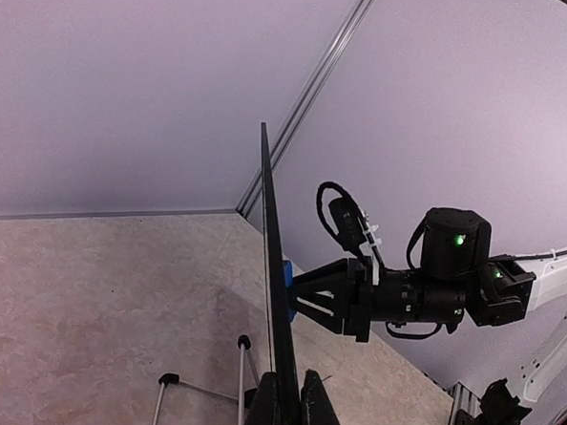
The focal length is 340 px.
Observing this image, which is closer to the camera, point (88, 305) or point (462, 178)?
point (88, 305)

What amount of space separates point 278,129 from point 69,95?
1.798 feet

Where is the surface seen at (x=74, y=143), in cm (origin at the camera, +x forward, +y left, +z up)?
(46.8, 33.8, 11.2)

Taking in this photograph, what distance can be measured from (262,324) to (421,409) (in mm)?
349

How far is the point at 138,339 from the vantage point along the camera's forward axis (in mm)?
379

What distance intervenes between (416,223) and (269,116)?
0.43m

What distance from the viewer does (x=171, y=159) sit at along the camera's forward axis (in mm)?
657

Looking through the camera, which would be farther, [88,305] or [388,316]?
[88,305]

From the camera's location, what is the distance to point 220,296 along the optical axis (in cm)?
55.2

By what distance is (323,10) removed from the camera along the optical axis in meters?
0.70

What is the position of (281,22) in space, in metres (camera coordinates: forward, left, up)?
(0.637, 0.006, 0.401)

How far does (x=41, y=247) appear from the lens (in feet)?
1.32

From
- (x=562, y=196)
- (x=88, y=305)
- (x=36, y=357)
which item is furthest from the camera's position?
(x=562, y=196)

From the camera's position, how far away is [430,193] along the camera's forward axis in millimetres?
703

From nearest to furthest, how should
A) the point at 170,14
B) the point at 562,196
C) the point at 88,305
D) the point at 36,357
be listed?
the point at 36,357
the point at 88,305
the point at 170,14
the point at 562,196

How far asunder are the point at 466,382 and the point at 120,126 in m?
0.92

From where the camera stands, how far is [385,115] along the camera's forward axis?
0.75m

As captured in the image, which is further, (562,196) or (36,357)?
(562,196)

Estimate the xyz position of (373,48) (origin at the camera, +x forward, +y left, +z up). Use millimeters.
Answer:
(756, -225, 411)

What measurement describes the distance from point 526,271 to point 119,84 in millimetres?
628

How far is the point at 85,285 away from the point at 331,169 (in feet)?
2.02

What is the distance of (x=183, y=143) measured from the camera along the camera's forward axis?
2.159ft

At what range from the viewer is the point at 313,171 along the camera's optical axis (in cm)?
85.8
